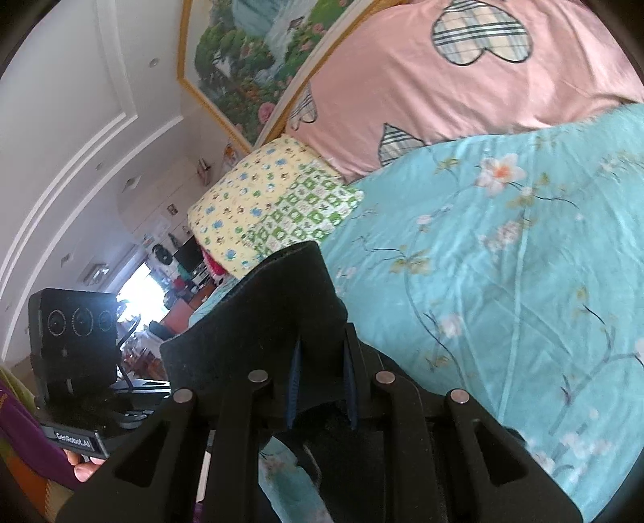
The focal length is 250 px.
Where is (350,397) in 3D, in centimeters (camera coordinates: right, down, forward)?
(1.0, 4.5, 7.5)

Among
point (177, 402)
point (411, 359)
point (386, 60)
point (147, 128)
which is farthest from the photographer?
point (147, 128)

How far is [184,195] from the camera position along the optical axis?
2784 millimetres

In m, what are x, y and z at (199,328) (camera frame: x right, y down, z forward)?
(-0.066, 0.034, 0.121)

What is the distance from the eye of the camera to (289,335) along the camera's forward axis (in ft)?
0.336

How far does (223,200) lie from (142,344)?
176.04 inches

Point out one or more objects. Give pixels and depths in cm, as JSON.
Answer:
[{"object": "bedspread", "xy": [503, 282], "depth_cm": 21.0}, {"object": "pants", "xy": [282, 305], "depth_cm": 10.6}]

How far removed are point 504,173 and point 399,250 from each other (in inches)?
9.34

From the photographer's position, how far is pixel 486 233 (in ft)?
0.919

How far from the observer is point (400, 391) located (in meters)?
0.067

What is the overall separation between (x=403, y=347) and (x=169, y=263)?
10.489ft

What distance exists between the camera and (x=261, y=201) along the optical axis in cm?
80.0

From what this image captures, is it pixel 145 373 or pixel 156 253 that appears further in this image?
pixel 145 373

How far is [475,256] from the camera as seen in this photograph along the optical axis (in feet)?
0.892

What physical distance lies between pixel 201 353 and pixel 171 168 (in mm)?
3368

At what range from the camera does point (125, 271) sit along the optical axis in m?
3.722

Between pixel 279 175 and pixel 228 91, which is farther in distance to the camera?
pixel 228 91

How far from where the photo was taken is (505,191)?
289 millimetres
